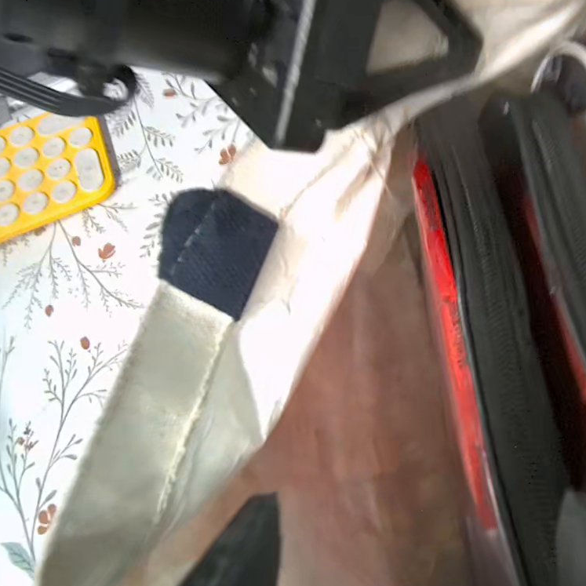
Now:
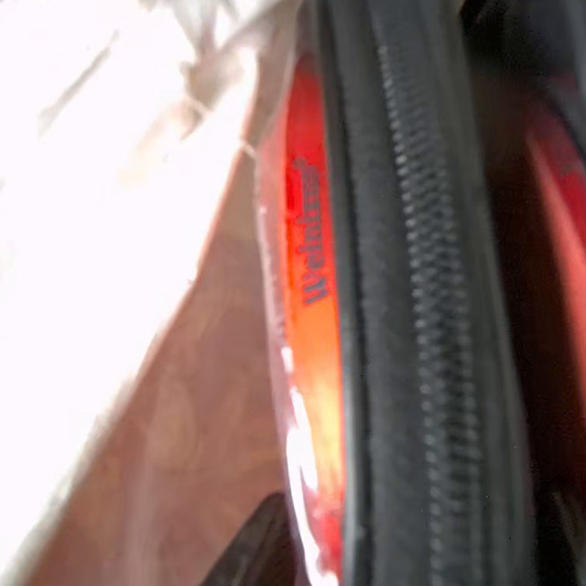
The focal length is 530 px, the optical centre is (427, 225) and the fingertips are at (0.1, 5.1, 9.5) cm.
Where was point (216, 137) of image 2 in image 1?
[376, 181]
